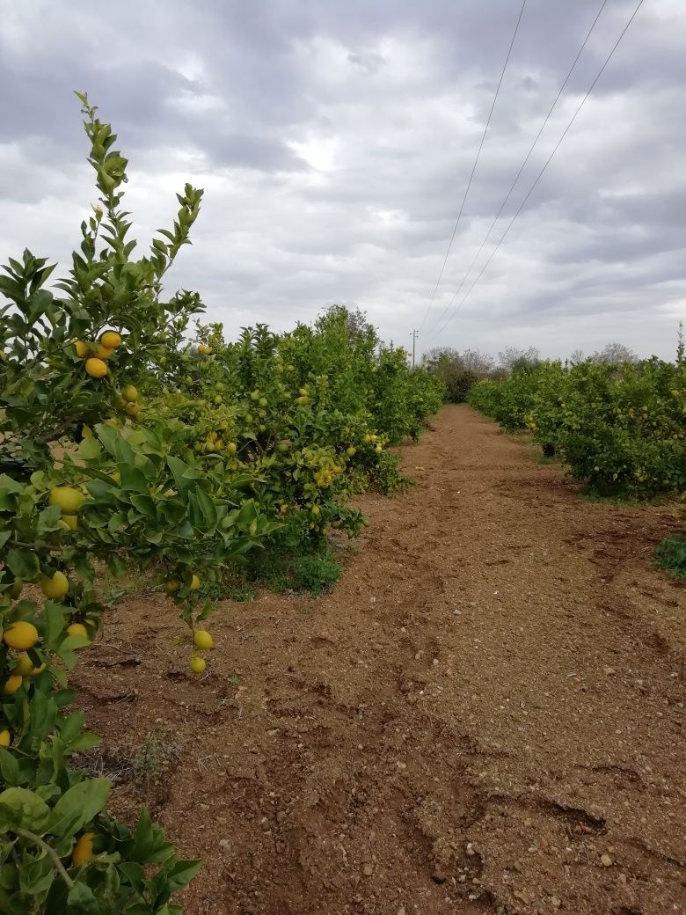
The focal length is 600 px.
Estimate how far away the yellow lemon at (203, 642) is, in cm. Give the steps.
Edges: (200, 629), (200, 656)
Physical size ≈ 6.9 cm
Size in pixels = 656 − 629 = 27 px
Distance = focal length × physical size / size in pixels = 600 × 6.9 / 27 = 153.3 cm
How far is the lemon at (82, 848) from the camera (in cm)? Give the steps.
Edges: (85, 833), (81, 867)
Physical size ≈ 6.4 cm
Size in pixels = √((85 − 81)² + (867 − 833)²) = 34 px
Distance = focal length × physical size / size in pixels = 600 × 6.4 / 34 = 112.9 cm
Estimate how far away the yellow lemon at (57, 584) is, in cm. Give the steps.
Edges: (57, 571), (57, 600)
Physical size ≈ 6.1 cm
Size in pixels = 600 − 571 = 29 px
Distance = focal length × physical size / size in pixels = 600 × 6.1 / 29 = 126.2 cm
